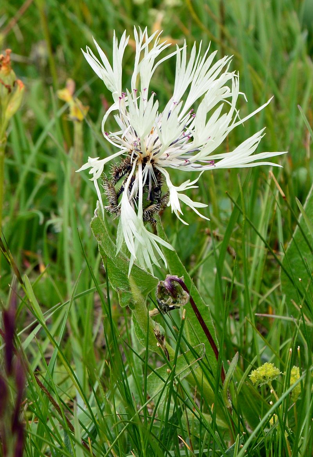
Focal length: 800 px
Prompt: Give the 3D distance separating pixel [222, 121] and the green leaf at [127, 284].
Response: They're about 5.0 cm apart.

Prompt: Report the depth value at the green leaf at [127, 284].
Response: That's 21.7 cm.

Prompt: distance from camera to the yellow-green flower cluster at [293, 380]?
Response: I'd say 22.5 cm.

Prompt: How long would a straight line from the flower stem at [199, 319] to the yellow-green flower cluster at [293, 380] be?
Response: Around 3.2 cm.

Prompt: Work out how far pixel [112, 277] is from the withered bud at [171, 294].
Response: Around 1.7 cm, point to point.

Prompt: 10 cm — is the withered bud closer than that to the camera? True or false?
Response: false

